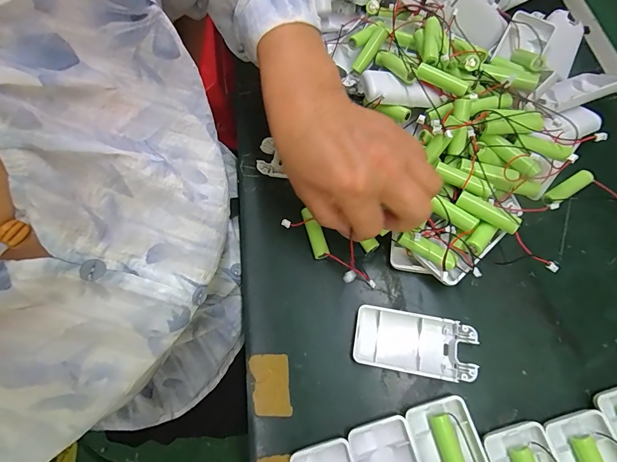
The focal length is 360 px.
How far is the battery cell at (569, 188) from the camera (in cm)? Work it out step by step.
Opposite edges: (547, 201), (592, 173)
True span ≈ 5.1 cm
Span in pixels = √((592 − 547)² + (201 − 173)²) = 53 px
Depth = focal length × true span / span in pixels = 360 × 5.1 / 53 = 34.6 cm
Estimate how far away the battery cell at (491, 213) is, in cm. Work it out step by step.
Opposite edges: (457, 198), (518, 228)
True span ≈ 5.5 cm
Span in pixels = √((518 − 457)² + (228 − 198)²) = 68 px
Depth = focal length × true span / span in pixels = 360 × 5.5 / 68 = 29.1 cm
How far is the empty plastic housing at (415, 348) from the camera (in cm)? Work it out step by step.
Opposite edges: (353, 343), (478, 366)
True span ≈ 10.4 cm
Span in pixels = √((478 − 353)² + (366 − 343)²) = 127 px
Depth = focal length × true span / span in pixels = 360 × 10.4 / 127 = 29.5 cm
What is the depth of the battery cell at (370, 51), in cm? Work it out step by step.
Opposite edges: (384, 26), (356, 72)
True span ≈ 5.7 cm
Span in pixels = √((384 − 356)² + (72 − 26)²) = 54 px
Depth = focal length × true span / span in pixels = 360 × 5.7 / 54 = 38.0 cm
